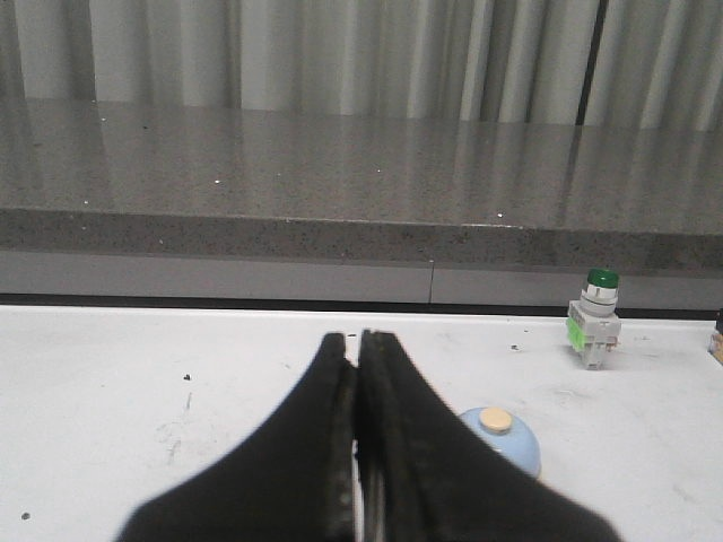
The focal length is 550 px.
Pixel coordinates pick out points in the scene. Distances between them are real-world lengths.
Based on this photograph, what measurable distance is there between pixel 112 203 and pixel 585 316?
426 millimetres

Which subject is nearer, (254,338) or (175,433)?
(175,433)

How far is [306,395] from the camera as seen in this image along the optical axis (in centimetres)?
9.2

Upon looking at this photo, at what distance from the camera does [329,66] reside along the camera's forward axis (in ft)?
3.58

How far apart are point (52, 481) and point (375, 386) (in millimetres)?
318

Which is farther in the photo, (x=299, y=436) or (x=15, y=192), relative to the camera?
(x=15, y=192)

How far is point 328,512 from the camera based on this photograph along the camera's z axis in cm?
6.0

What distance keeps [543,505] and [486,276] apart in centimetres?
49.1

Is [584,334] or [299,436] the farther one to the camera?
[584,334]

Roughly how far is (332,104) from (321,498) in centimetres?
109.0

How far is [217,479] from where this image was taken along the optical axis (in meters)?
0.07

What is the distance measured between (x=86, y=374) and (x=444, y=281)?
32.0 cm

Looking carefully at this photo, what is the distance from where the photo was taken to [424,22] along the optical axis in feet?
3.36

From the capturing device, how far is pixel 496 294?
0.55m

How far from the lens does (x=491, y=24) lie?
41.41 inches

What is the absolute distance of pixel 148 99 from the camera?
42.44 inches

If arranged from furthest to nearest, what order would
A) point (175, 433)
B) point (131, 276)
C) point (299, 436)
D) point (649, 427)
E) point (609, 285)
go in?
point (131, 276)
point (609, 285)
point (649, 427)
point (175, 433)
point (299, 436)

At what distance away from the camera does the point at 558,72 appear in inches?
42.71

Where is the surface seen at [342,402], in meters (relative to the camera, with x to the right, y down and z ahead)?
(-0.003, 0.027, 0.094)

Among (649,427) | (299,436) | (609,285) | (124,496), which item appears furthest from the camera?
(609,285)

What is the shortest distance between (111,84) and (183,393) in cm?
82.3

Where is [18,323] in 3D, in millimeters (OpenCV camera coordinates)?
(-301, 68, 489)

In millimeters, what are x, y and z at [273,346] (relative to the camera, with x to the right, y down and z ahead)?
(-76, 86, 477)
